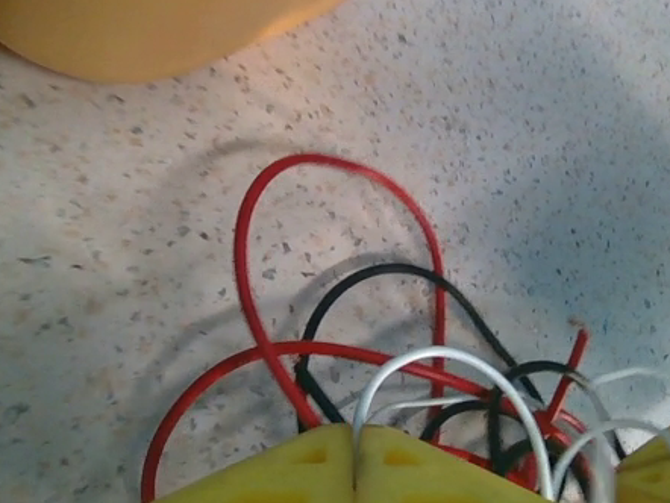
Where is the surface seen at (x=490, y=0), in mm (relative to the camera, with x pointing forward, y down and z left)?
(252, -109, -68)

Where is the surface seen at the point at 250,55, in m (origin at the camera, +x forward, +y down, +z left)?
(0.189, -0.063, 0.027)

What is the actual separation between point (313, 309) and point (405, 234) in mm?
44

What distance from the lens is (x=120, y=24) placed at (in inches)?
5.03

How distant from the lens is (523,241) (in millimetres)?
216

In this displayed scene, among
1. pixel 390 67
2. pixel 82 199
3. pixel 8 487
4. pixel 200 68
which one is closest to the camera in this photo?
pixel 8 487

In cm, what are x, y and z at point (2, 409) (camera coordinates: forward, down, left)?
(13.1, 3.5, 7.4)

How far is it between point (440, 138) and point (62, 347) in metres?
0.142

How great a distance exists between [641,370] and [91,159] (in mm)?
199

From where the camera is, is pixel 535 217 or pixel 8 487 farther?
pixel 535 217

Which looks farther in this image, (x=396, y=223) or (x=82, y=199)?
(x=396, y=223)

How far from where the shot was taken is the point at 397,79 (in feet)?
0.702

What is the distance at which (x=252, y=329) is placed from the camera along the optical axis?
15.3 centimetres

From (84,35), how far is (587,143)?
20.3 centimetres

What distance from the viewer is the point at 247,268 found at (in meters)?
0.166

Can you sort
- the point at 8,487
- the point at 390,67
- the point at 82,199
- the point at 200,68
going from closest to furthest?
the point at 8,487 < the point at 82,199 < the point at 200,68 < the point at 390,67

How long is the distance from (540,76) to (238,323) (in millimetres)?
174

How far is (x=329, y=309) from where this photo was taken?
17.4cm

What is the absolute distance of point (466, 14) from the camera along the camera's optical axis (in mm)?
242

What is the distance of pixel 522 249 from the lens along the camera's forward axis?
8.45 inches

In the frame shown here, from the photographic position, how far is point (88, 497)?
0.133 meters

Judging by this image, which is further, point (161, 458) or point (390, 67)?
point (390, 67)

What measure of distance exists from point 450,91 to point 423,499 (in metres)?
0.182
